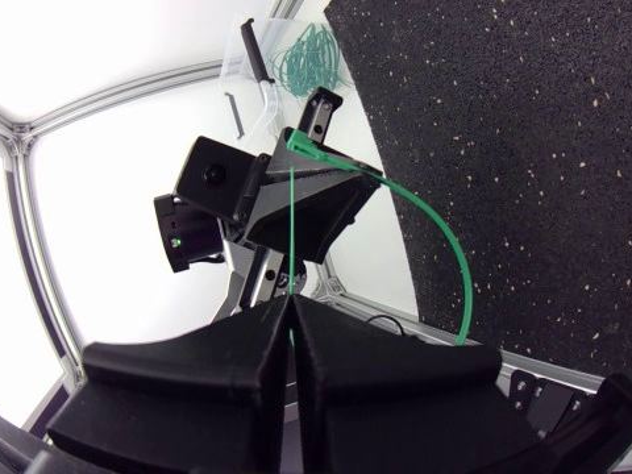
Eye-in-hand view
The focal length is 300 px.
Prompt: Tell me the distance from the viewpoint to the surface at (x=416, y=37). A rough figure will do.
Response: Approximately 0.30 meters.

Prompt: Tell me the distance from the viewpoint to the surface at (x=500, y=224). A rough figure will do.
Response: Approximately 0.30 meters.

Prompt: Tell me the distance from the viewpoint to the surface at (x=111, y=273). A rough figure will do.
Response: Approximately 0.64 meters.

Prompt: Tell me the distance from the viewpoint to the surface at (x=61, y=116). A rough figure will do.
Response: Approximately 0.52 meters.

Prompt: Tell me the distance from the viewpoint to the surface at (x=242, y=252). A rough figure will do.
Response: Approximately 0.26 meters.

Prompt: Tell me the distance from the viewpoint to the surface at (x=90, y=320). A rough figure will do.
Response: Approximately 0.61 meters.

